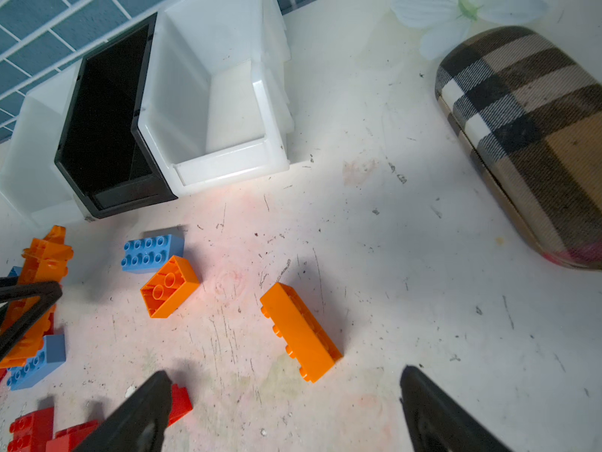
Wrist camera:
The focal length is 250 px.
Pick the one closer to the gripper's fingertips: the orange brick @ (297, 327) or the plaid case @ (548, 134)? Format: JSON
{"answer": "orange brick"}
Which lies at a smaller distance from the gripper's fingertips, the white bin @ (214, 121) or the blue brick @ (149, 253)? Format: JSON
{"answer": "blue brick"}
